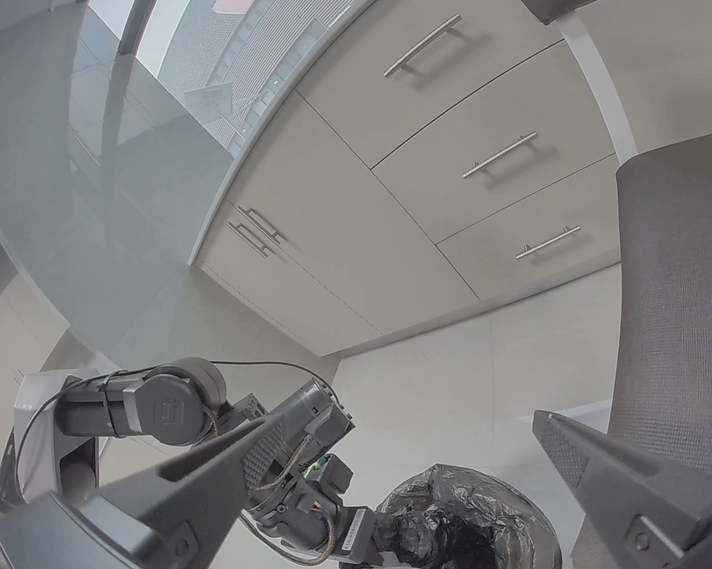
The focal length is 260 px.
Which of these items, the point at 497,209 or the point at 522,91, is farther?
the point at 497,209

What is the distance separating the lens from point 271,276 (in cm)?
86.2

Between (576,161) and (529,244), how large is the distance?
0.207 m

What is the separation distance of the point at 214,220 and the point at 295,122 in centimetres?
43.6

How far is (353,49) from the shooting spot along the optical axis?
1.153 feet

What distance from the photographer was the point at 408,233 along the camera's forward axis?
0.583 meters

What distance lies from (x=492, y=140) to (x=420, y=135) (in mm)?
130

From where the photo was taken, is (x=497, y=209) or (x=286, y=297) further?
(x=286, y=297)

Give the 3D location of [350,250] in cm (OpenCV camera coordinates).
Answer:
(-1.6, -8.6, 67.6)

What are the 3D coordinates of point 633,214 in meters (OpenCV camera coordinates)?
(0.216, -0.058, 0.130)

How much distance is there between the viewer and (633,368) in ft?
0.275

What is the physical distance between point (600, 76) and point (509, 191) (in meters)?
0.298

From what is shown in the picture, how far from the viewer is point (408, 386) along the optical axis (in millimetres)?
809

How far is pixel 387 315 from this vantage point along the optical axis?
0.820 m

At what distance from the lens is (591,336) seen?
0.440 meters

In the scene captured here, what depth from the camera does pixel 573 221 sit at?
41.3cm

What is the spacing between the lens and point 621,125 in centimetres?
15.4

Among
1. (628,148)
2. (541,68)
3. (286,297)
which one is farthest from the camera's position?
(286,297)

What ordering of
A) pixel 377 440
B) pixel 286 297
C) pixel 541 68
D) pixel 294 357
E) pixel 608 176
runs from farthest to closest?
1. pixel 294 357
2. pixel 286 297
3. pixel 377 440
4. pixel 608 176
5. pixel 541 68

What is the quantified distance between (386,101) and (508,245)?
1.276ft

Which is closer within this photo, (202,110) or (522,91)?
(522,91)

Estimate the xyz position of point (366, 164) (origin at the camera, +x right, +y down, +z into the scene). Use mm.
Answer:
(15, -239, 498)

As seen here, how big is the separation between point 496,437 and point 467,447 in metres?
0.077
